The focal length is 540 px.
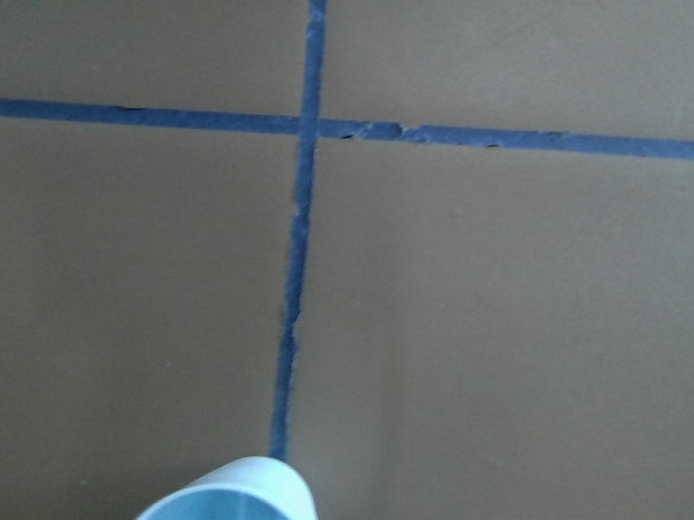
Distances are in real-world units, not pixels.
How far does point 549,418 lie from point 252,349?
15.3 cm

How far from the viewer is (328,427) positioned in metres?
0.27

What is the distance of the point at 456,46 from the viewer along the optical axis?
0.29 m

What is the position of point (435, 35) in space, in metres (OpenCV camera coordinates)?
(0.047, -0.121, 0.292)

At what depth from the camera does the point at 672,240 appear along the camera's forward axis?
0.920ft

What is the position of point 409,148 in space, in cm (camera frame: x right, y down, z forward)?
(3.3, -5.8, 28.5)

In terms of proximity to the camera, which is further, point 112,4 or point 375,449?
point 112,4

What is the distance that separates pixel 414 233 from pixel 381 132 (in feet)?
0.18

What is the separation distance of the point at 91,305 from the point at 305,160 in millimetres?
133

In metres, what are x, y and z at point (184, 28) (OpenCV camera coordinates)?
(-0.088, -0.125, 0.292)

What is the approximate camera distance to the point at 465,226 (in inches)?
11.05

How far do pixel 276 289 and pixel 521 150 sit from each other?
14.7cm

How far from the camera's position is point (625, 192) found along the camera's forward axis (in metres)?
0.28

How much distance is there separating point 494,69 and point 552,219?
85 mm

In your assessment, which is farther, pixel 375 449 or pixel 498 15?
pixel 498 15

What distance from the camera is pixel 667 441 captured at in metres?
0.27

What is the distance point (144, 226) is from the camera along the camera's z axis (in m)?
0.28

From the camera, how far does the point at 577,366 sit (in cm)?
27.4

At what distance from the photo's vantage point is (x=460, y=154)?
285 millimetres

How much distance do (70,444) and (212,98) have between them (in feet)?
0.63
